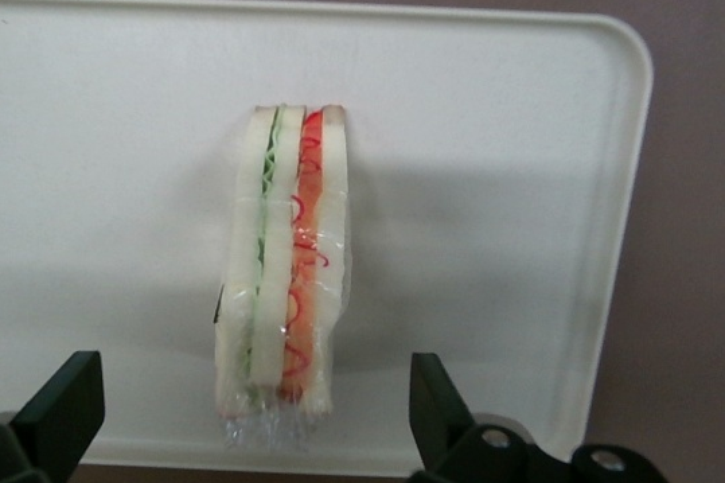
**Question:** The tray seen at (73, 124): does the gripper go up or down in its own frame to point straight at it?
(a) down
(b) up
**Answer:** b

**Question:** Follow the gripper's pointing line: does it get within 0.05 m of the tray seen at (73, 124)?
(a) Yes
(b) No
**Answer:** b

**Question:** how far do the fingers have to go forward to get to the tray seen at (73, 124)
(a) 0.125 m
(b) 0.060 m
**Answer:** a

